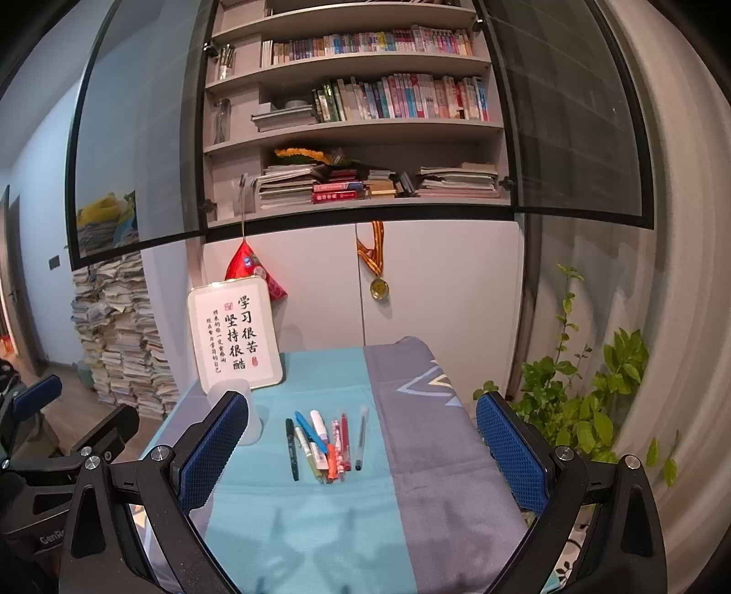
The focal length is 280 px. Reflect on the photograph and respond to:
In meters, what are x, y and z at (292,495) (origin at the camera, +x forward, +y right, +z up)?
(0.312, -0.096, -0.246)

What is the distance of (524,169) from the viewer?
703mm

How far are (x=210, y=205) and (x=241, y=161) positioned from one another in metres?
0.185

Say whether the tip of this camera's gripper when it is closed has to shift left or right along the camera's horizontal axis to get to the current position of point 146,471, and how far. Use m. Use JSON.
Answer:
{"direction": "left", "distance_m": 0.062}

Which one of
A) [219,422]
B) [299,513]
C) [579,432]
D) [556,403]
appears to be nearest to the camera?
[219,422]

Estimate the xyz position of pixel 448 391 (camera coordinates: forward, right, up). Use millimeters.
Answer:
(515, 166, -154)

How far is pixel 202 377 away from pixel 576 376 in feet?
3.077

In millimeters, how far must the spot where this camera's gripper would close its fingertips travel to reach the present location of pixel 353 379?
467

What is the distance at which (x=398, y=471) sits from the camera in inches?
13.70

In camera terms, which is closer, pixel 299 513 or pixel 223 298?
pixel 299 513

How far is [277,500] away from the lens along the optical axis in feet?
0.993

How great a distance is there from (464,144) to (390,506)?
3.829 feet

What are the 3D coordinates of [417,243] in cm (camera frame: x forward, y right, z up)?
(80.5, 15.9, 20.4)

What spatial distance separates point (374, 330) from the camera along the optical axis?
2.946 ft

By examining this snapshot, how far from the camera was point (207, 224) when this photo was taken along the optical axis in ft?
2.659

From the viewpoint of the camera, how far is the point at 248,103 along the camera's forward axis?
2.380ft

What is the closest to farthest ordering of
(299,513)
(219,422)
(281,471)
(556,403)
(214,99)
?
(219,422), (299,513), (281,471), (556,403), (214,99)

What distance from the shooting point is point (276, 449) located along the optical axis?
0.398 m

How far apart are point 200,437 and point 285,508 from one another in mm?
307

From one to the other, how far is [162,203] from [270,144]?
0.416 metres

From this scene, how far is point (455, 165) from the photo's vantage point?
0.955 metres

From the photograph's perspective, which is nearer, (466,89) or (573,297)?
(573,297)

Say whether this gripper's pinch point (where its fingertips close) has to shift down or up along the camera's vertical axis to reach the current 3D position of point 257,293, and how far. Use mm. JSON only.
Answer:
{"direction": "up", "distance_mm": 79}

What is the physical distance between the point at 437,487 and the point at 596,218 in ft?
2.001

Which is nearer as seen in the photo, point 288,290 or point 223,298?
point 223,298

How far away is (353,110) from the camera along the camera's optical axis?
0.798 m

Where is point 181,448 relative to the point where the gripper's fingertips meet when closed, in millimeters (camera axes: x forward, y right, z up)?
(-62, -58, -6)
